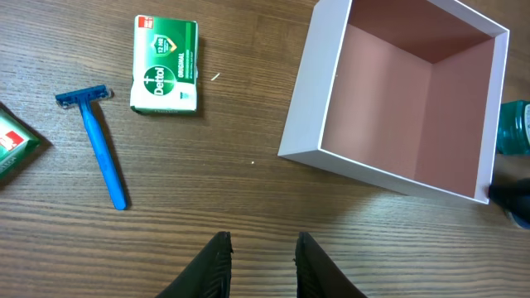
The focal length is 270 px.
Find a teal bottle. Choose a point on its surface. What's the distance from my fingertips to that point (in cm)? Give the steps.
Where the fingertips would meet: pixel (262, 244), depth ≈ 9.5 cm
Teal bottle: pixel (514, 119), depth ≈ 37.1 cm
Ahead = object depth - fingertip depth = 37.1 - 9.5 = 27.6 cm
Right of the fingertips ≈ 34.9 cm
Down from the fingertips ≈ -7.6 cm
Distance = √(ahead² + right² + down²) = √(27.6² + 34.9² + (-7.6)²) = 45.1 cm
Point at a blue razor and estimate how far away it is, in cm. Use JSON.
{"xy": [79, 98], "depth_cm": 23.3}
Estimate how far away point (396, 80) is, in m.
0.35
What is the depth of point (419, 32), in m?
0.32
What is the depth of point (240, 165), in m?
0.28
